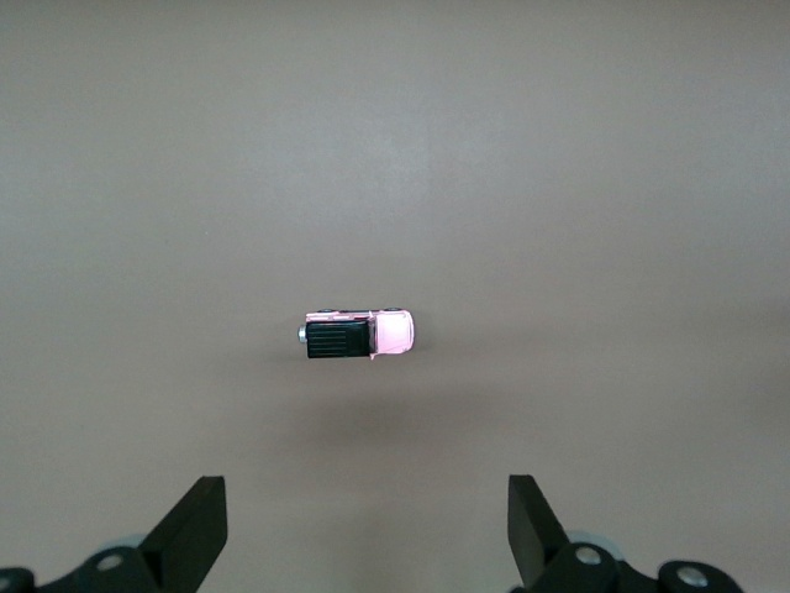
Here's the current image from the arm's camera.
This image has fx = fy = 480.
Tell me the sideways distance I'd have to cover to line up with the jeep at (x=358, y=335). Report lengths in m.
It's 0.035 meters to the left.
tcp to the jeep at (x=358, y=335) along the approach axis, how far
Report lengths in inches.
14.7 inches.
